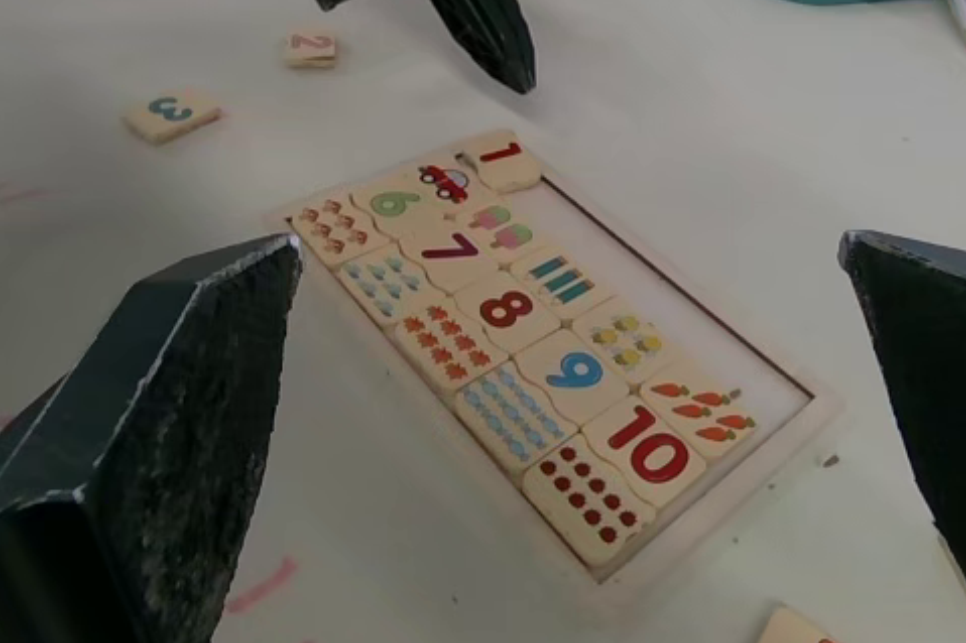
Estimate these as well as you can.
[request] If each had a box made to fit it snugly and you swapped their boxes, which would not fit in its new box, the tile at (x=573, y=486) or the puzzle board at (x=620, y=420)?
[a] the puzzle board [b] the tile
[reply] a
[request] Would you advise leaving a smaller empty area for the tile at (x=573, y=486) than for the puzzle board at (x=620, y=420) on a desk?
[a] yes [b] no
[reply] a
